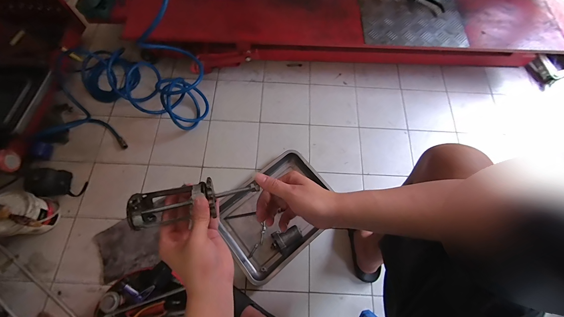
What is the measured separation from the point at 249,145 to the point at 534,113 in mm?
1222

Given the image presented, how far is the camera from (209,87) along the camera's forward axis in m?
1.045

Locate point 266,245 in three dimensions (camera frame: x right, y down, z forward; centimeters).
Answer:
(-5.0, 28.3, 80.2)

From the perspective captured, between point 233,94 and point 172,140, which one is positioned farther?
point 233,94

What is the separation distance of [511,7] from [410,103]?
0.561 meters

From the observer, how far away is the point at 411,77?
105.3cm

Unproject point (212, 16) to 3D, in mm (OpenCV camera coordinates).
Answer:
(-267, -551, 950)

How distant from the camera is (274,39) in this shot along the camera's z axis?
897mm

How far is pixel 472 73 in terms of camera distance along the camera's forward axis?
42.40 inches

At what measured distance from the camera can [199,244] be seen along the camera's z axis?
0.301 metres

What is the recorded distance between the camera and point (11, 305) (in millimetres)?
698

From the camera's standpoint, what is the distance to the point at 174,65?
1.064 metres

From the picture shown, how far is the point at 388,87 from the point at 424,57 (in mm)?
181

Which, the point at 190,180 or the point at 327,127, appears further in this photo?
the point at 327,127

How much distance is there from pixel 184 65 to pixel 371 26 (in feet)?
2.581

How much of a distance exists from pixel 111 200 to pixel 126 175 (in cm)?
9.4

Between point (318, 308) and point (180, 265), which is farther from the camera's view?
point (318, 308)

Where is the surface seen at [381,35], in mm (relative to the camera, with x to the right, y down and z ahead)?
(374, -460, 918)

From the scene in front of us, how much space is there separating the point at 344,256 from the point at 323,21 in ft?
2.789

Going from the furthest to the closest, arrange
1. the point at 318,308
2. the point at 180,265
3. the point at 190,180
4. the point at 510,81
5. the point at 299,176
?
the point at 510,81
the point at 190,180
the point at 318,308
the point at 299,176
the point at 180,265

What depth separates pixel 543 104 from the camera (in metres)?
1.077

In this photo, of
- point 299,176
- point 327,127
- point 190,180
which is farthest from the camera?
point 327,127

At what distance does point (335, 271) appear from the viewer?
0.789 m
